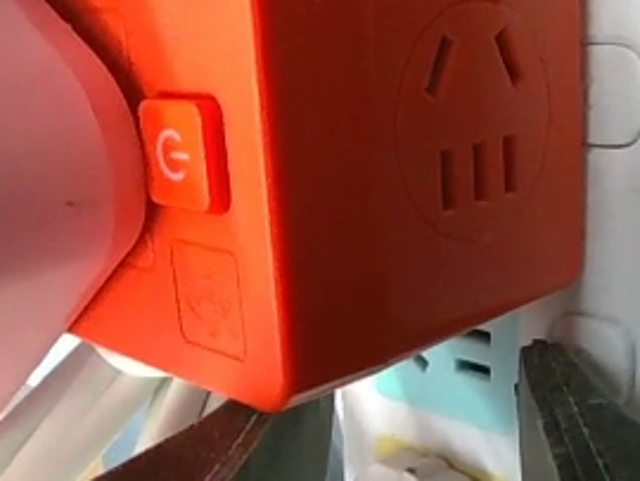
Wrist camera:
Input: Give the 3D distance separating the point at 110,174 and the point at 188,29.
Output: 1.8 cm
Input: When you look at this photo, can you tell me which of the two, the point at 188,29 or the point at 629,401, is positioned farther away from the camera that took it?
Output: The point at 629,401
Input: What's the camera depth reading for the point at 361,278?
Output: 9.9 cm
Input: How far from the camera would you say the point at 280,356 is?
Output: 9.5 cm
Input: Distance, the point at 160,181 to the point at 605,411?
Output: 5.6 cm
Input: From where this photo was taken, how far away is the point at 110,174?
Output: 10.1 cm
